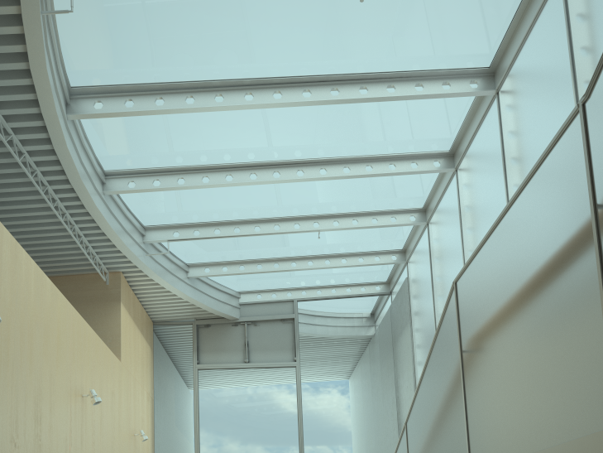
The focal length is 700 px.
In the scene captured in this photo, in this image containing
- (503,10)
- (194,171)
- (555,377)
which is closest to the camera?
(555,377)

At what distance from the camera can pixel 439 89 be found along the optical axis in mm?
8085

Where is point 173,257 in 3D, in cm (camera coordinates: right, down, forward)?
(-211, 54, 1202)

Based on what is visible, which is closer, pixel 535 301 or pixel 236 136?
pixel 535 301

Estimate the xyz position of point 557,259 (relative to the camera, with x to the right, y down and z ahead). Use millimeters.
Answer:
(862, 105, 2386)

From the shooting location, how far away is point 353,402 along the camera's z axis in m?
13.4

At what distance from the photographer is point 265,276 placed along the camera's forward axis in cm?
1346

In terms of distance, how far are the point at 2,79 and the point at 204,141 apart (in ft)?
8.62

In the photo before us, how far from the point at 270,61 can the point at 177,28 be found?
991mm

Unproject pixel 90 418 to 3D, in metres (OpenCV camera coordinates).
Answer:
(-2.59, 2.30, 8.45)

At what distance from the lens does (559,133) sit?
2.43 metres

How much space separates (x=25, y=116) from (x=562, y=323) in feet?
20.4

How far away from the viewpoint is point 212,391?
13.4 meters

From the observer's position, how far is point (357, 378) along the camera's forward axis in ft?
44.6

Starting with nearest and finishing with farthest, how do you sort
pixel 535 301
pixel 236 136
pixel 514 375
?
pixel 535 301
pixel 514 375
pixel 236 136

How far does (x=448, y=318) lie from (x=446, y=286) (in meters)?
6.36

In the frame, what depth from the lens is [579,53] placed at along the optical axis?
608 centimetres

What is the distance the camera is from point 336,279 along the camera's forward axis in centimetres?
1400

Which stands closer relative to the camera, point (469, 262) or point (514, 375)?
point (514, 375)

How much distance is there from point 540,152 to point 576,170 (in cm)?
469

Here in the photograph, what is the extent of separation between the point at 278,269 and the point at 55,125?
5.90m

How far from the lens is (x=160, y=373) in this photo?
13.5 meters

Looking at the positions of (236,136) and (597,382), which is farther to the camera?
(236,136)
